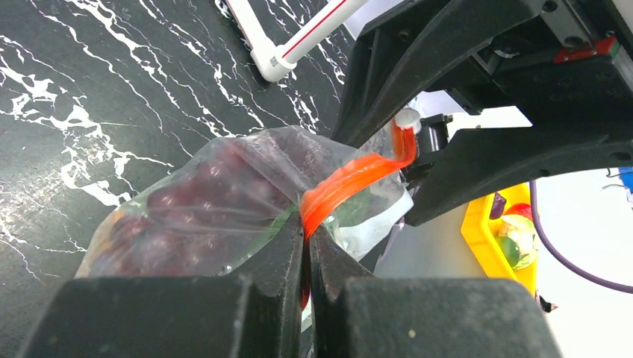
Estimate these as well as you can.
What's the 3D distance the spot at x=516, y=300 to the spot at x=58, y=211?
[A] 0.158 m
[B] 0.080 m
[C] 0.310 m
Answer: C
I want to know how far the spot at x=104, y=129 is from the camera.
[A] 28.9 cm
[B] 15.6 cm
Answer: A
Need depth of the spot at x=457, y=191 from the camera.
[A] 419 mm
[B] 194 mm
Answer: B
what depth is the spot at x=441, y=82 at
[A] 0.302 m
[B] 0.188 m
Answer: B
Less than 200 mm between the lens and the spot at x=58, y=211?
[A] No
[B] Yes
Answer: A
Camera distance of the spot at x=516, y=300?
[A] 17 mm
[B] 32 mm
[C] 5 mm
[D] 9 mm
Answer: B
